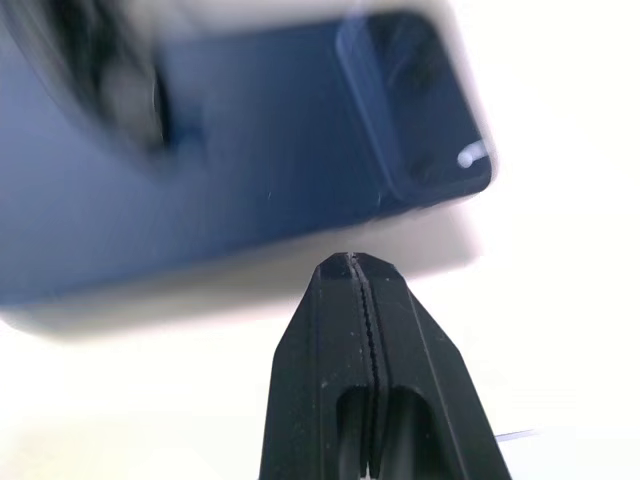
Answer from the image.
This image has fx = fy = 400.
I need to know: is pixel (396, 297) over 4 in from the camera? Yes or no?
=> no
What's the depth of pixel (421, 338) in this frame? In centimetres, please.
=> 6.6 cm
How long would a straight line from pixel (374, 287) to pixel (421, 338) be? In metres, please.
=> 0.013 m
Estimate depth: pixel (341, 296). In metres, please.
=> 0.072 m
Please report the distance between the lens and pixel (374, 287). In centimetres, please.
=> 7.5 cm
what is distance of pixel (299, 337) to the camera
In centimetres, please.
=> 6.7 cm
